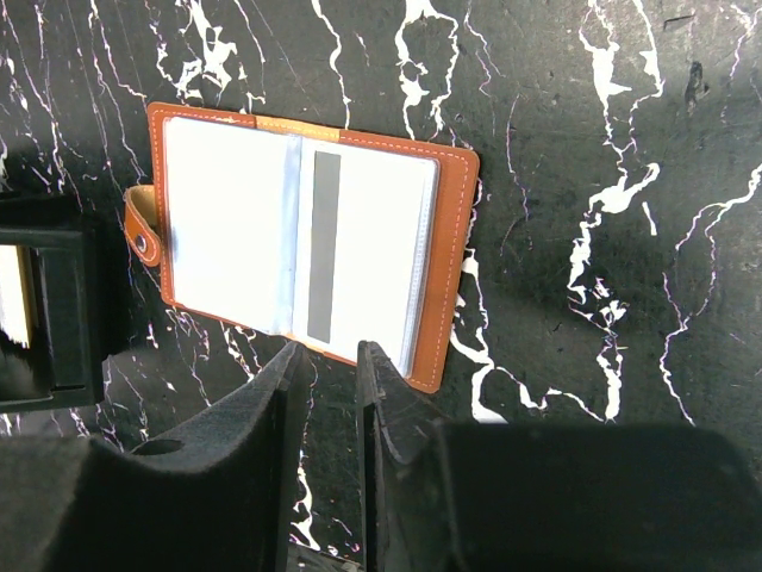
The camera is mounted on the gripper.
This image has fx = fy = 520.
The real width of the wallet at <297, 223> is roughly 9.9cm.
